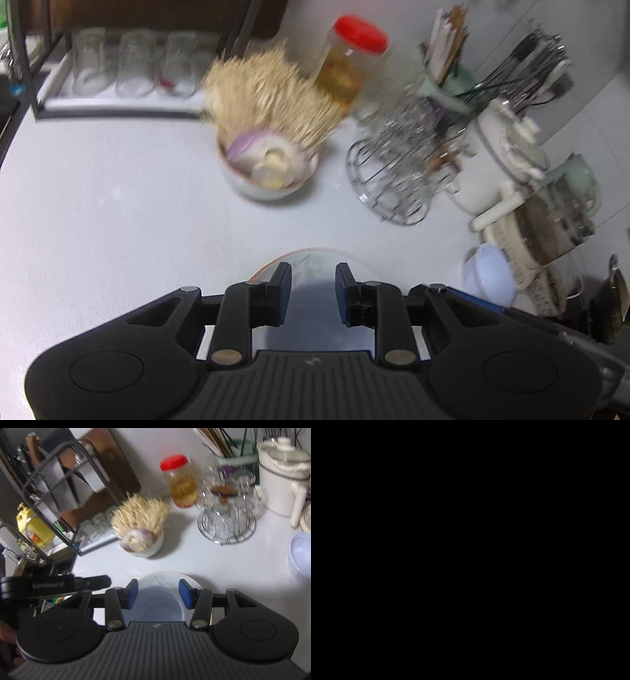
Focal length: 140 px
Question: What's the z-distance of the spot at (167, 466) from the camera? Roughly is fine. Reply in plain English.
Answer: Roughly 39 cm from the viewpoint.

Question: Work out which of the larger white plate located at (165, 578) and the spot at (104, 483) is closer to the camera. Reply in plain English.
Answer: The larger white plate located at (165, 578) is in front.

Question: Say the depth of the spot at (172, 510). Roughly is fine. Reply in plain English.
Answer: The depth is 49 cm.

